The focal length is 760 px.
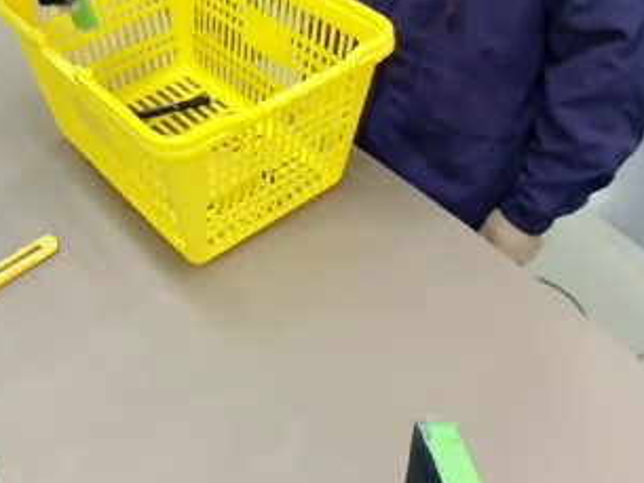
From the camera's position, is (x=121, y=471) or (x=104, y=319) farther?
(x=104, y=319)

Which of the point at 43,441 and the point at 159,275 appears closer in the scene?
the point at 43,441

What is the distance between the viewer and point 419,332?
677 millimetres

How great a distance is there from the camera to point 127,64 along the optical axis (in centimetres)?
86.2

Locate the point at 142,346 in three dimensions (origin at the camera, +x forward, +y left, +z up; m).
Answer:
(0.655, 0.155, -0.094)

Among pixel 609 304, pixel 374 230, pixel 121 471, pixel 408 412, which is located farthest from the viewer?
pixel 609 304

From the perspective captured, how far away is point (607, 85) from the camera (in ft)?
2.246

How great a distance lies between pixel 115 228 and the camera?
0.749 m

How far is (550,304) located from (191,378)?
0.336 meters

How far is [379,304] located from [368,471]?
16.6 cm

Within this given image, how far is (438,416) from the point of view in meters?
0.622

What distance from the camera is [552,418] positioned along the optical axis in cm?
62.2

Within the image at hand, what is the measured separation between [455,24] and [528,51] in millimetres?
79

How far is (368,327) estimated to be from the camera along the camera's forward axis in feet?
2.226

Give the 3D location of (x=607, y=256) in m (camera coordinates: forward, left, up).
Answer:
(1.993, -0.778, -0.045)

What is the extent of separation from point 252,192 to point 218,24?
10.70 inches

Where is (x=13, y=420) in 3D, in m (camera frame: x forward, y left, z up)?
(0.597, 0.255, -0.155)

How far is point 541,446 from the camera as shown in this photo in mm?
604

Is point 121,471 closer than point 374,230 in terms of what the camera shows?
Yes

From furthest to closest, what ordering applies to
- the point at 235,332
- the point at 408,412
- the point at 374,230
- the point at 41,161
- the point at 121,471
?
1. the point at 41,161
2. the point at 374,230
3. the point at 235,332
4. the point at 408,412
5. the point at 121,471

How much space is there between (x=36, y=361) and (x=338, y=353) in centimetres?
26.6

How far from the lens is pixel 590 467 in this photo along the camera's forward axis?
0.591 meters

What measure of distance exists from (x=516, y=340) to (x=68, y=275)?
42.1cm
